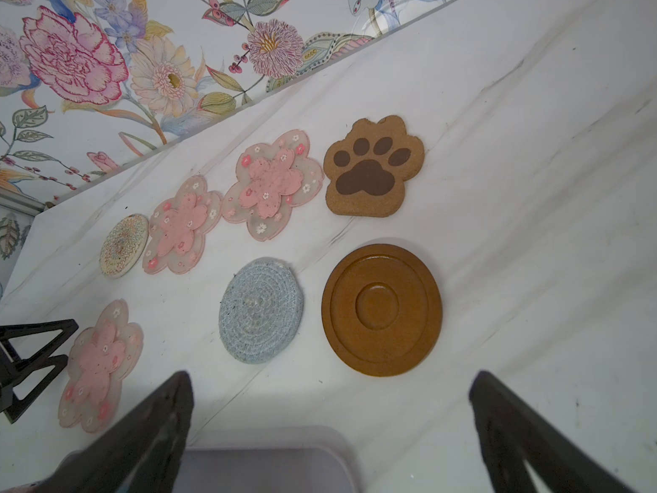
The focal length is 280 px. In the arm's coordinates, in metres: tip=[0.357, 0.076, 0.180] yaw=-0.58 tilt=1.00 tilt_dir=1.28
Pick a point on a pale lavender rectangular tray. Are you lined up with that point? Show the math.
Pale lavender rectangular tray: at (268, 462)
Where the gripper would land if lowered straight down: (409, 382)
Error right in the image ≈ -0.127 m
Error up in the image ≈ -0.057 m
Image right, in the arm's axes = (cos(yaw), sin(yaw)) = (cos(-0.58), sin(-0.58)) = (0.836, -0.548)
Image up, in the arm's axes = (-sin(yaw), cos(yaw)) = (0.548, 0.836)
Move = error right × image right + error up × image up = -0.127 × (0.836, -0.548) + (-0.057) × (0.548, 0.836) = (-0.137, 0.022) m
New position = tip + move = (0.357, 0.076) + (-0.137, 0.022) = (0.220, 0.098) m
Length of the move = √((-0.137)² + 0.022²) = 0.139 m
Lined up (within 0.02 m)? 0.139 ≥ 0.02, so no
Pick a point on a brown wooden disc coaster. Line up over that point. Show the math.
Brown wooden disc coaster: at (382, 308)
Where the gripper would land if lowered straight down: (409, 382)
Error right in the image ≈ -0.015 m
Error up in the image ≈ 0.056 m
Image right, in the arm's axes = (cos(yaw), sin(yaw)) = (cos(-0.58), sin(-0.58)) = (0.836, -0.548)
Image up, in the arm's axes = (-sin(yaw), cos(yaw)) = (0.548, 0.836)
Move = error right × image right + error up × image up = -0.015 × (0.836, -0.548) + 0.056 × (0.548, 0.836) = (0.018, 0.055) m
New position = tip + move = (0.357, 0.076) + (0.018, 0.055) = (0.375, 0.131) m
Length of the move = √(0.018² + 0.055²) = 0.058 m
Already lined up (within 0.02 m)? 0.058 ≥ 0.02, so no
